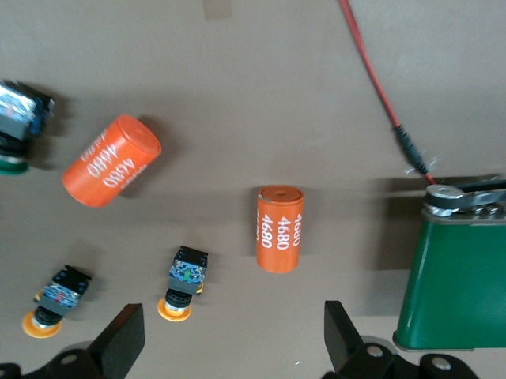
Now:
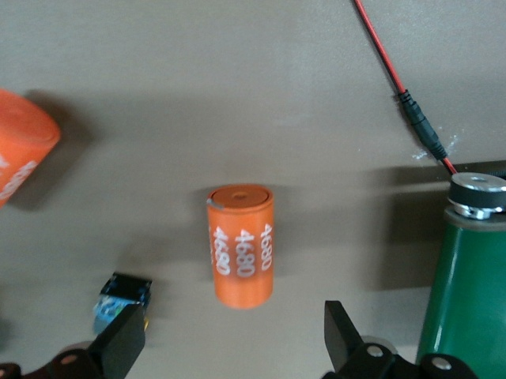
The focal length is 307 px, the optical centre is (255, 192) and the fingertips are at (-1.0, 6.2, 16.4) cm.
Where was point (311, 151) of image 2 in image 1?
[330, 165]
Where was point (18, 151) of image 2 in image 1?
[141, 157]
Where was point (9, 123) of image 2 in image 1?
[137, 139]
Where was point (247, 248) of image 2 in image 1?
[285, 229]
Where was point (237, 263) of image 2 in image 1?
[277, 240]
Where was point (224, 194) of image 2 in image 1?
[270, 192]
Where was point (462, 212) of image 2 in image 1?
[432, 211]
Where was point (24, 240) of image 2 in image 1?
[122, 218]
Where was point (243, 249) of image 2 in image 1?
[282, 230]
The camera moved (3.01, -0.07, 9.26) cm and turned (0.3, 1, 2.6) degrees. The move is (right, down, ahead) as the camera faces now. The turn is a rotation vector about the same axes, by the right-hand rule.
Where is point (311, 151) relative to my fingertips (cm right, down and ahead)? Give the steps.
Same point in image 1: (330, 165)
Lens distortion: small, but the parallax is too slight for a reliable depth
Depth by eye ~ 22.3 cm
Right of the camera = (x - centre x) * depth / focal length = (311 - 255) * 22.3 / 307 = 4.1 cm
Down from the camera = (y - centre y) * depth / focal length = (151 - 192) * 22.3 / 307 = -3.0 cm
Offset = (right, down, depth) - fingertips = (4.1, -3.0, 22.3) - (-1.0, 6.2, 16.4) = (5.1, -9.2, 5.9) cm
Would closing now pinch that exact spot? no
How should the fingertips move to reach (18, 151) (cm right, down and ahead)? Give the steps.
Same point in image 1: (141, 157)
Lens distortion: small
Corrected for the turn = (141, 157) rotated by (-0.3, -1, -2.6) degrees = (133, 164)
Shift in x = 133 - 18 = 115 px
Pixels from centre = 133 - 255 = -122 px
Depth = (focal length * move right - pixels from centre * move ahead) / shift = (307 * 3.01 - (-122) * 9.26) / 115 = (924.07 - (-1129.72)) / 115 = 2053.79 / 115 = 17.9 cm
Right of the camera ~ -14.0 cm
Down from the camera ~ -2.5 cm
Offset = (right, down, depth) - fingertips = (-14.0, -2.5, 17.9) - (-1.0, 6.2, 16.4) = (-13.0, -8.7, 1.5) cm
Would closing now pinch that exact spot? no
